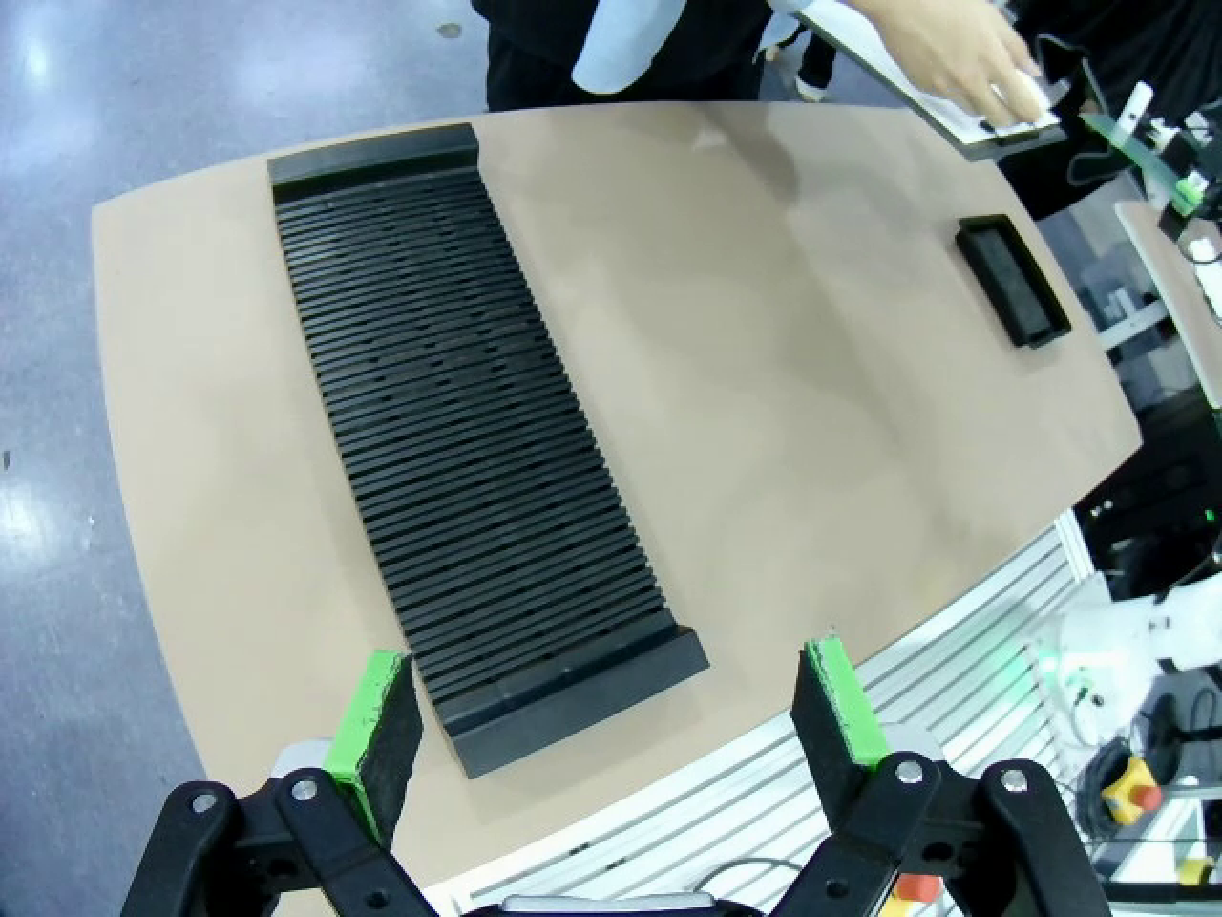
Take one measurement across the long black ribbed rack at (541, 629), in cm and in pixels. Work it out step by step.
Actual size ≈ 17.4 cm
Edges: (349, 480), (567, 383)
Apparent size = √((567 − 349)² + (480 − 383)²) = 239 px
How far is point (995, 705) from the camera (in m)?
0.768
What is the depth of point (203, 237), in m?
0.473
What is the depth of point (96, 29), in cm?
142.6
